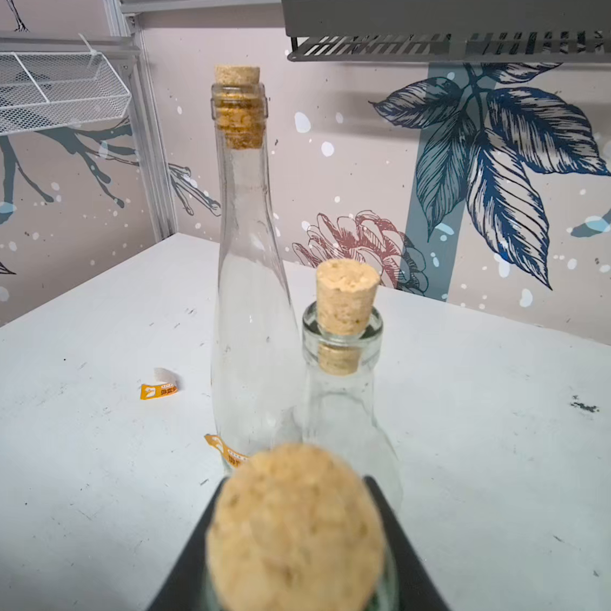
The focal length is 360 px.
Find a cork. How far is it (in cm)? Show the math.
Pixel: (241, 112)
Edges: (212, 107), (266, 107)
Apparent size = 266 - 212 = 54 px
Real size ~ 2.7 cm
Depth = focal length * real size / apparent size = 360 * 2.7 / 54 = 18.0 cm
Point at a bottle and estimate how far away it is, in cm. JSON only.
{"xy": [255, 363], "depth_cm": 23.8}
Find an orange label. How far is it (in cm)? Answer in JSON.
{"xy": [151, 392], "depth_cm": 44.7}
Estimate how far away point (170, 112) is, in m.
0.744
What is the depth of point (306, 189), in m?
0.681
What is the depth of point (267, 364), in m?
0.239
